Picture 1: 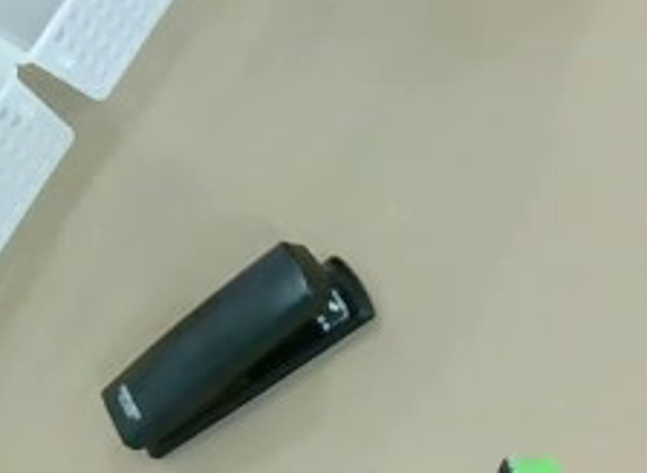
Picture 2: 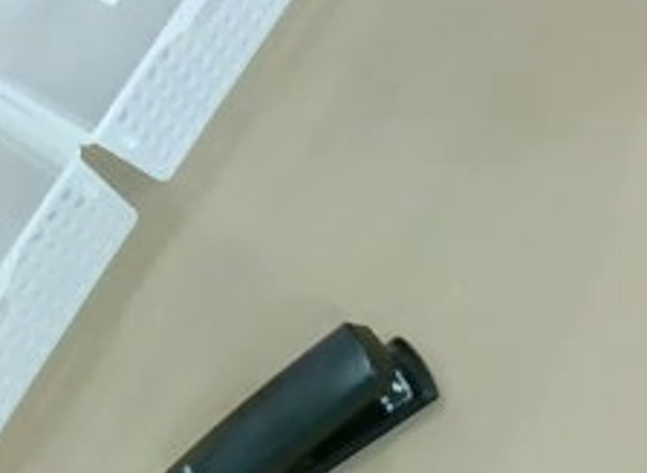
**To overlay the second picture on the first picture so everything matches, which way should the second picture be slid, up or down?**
up

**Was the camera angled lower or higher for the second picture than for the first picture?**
higher

